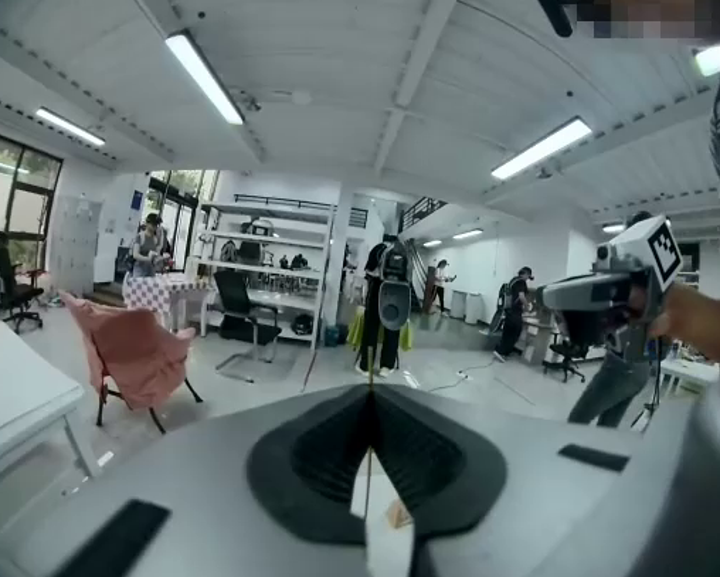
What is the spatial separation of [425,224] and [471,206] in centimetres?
143.1

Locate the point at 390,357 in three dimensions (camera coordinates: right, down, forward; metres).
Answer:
(0.332, 0.766, 2.275)

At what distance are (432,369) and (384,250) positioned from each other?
164.2cm

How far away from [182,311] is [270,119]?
2.681 m

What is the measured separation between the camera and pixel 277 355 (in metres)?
2.391

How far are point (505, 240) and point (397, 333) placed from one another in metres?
3.430

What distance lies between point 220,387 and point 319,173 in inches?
117.95

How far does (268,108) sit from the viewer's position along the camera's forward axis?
6.016 feet

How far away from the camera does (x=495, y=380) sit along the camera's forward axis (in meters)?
2.295

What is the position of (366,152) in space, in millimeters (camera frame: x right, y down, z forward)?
(78, -1889, 2660)

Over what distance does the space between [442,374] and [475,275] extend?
3193 millimetres

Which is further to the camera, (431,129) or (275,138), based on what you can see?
(275,138)

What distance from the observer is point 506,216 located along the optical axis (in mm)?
3279

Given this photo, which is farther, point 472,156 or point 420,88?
point 472,156

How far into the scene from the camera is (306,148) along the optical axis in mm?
2685

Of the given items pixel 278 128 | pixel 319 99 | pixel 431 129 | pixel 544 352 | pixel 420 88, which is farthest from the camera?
pixel 544 352

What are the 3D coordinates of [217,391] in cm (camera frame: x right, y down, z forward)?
(-115.5, 84.0, 146.7)

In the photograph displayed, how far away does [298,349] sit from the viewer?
2661 millimetres

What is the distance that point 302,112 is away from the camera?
6.283 feet

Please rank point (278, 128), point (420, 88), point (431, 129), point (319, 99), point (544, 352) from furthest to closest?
point (544, 352)
point (278, 128)
point (431, 129)
point (319, 99)
point (420, 88)

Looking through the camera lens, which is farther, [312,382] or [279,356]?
[279,356]

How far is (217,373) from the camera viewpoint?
1.713 metres

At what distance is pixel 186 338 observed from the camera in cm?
108.8
